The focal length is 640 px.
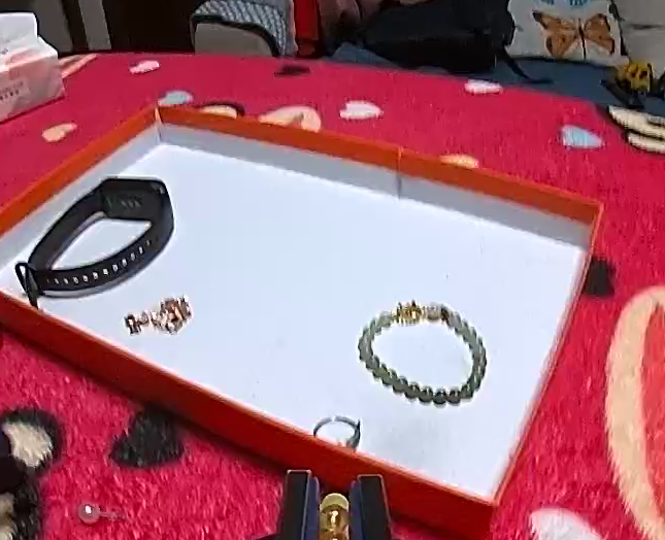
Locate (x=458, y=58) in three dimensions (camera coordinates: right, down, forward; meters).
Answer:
(0.292, -0.499, 1.408)

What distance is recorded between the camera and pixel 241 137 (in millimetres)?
402

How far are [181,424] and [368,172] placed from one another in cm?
18.9

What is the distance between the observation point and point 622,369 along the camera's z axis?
0.258m

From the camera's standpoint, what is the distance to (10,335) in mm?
294

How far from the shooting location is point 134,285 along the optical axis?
0.316m

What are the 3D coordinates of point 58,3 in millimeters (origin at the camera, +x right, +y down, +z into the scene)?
(-1215, -1216, 2477)

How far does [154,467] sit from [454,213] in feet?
0.698

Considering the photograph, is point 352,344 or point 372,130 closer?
point 352,344

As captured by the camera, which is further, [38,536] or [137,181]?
[137,181]

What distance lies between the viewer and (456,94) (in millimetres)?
492

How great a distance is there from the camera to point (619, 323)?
0.923 ft

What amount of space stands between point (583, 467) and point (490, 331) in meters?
0.079

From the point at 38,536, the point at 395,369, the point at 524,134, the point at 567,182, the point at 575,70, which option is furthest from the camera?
the point at 575,70

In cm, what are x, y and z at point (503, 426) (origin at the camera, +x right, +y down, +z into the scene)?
(6.8, 6.1, 23.8)

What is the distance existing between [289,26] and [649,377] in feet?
4.349

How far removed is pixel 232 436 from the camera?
0.233 meters

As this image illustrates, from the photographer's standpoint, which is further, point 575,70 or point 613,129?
point 575,70

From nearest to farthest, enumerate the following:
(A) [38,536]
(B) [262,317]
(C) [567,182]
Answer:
1. (A) [38,536]
2. (B) [262,317]
3. (C) [567,182]

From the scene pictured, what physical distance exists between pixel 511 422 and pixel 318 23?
1.375m

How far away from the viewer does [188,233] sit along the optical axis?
0.350 meters

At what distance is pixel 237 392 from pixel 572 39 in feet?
5.090

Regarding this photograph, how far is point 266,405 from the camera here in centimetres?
25.2
